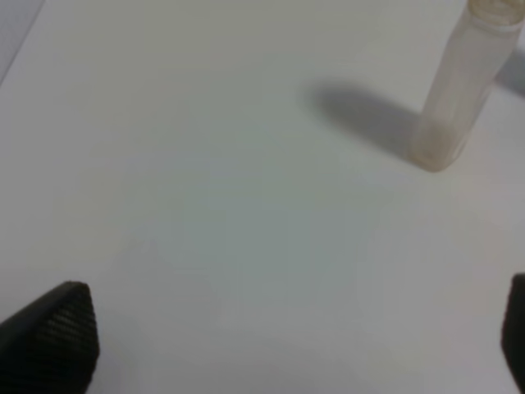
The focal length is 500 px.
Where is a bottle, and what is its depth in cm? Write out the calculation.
Location: (459, 90)
Opposite edges: (438, 67), (489, 91)
Size in the image = √((489 − 438)² + (91 − 67)²) = 56 px
Physical size ≈ 3.9 cm
Depth = focal length × physical size / size in the image = 500 × 3.9 / 56 = 34.8 cm
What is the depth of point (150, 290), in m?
0.325
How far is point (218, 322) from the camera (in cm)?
31.2
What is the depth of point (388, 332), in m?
0.309
